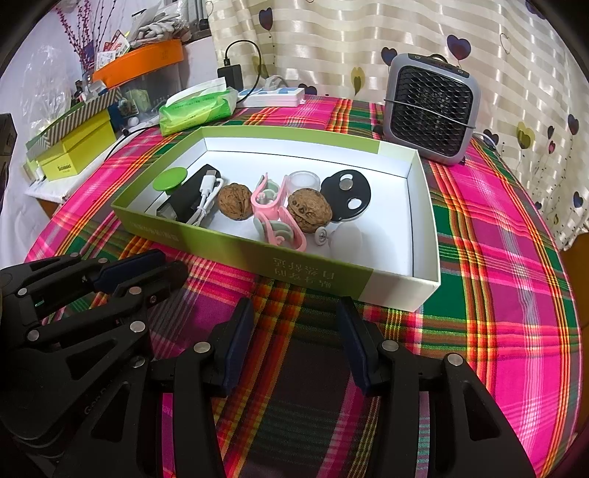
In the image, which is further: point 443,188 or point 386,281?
point 443,188

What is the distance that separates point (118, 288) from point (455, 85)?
34.2 cm

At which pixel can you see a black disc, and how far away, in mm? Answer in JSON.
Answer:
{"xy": [346, 195], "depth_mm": 163}

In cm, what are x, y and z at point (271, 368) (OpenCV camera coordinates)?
(-1.1, 6.5, 10.7)

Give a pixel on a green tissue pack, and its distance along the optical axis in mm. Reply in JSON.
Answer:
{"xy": [197, 109], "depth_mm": 314}

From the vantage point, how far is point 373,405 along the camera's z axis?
91 mm

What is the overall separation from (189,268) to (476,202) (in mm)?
287

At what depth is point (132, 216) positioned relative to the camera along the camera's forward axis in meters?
0.14

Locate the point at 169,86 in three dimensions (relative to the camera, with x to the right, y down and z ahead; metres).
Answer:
(-0.355, -0.460, 0.459)

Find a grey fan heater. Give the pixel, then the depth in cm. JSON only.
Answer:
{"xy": [430, 110], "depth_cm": 19.1}

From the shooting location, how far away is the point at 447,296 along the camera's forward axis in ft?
0.41

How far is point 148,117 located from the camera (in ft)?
1.46

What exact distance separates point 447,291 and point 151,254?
0.20 metres

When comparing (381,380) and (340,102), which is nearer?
(381,380)

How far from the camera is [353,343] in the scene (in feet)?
0.28

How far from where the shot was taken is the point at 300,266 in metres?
0.12

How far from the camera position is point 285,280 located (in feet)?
0.44

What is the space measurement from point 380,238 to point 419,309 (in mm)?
60

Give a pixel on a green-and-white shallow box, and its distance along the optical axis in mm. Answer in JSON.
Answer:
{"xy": [206, 239], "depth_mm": 127}

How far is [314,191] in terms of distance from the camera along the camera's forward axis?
0.500 ft

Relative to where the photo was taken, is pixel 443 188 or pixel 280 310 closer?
pixel 280 310
